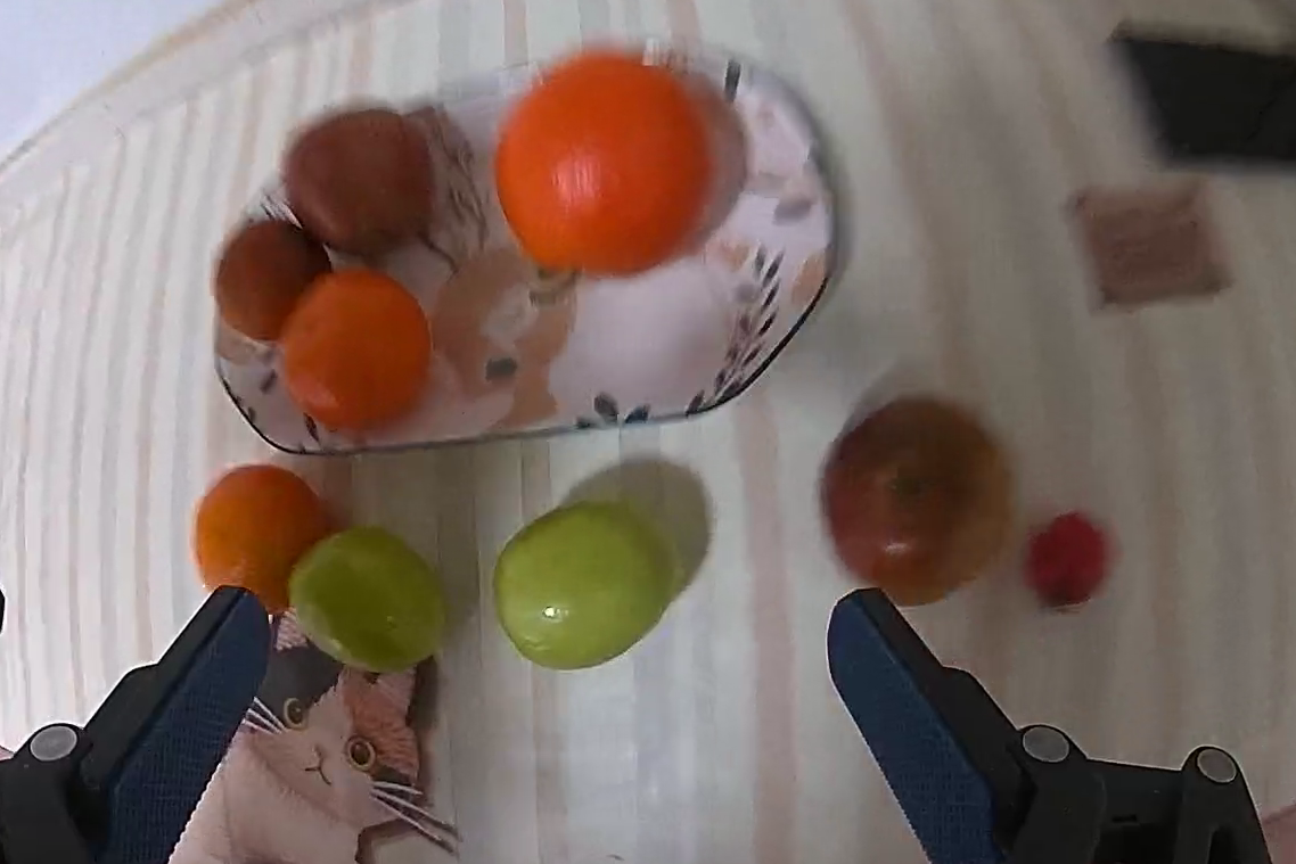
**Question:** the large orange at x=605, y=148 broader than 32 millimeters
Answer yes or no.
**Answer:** yes

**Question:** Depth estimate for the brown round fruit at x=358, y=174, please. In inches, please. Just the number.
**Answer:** 10

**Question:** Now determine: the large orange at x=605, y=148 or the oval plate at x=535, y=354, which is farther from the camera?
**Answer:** oval plate

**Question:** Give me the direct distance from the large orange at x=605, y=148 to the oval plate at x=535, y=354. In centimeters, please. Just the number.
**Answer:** 10

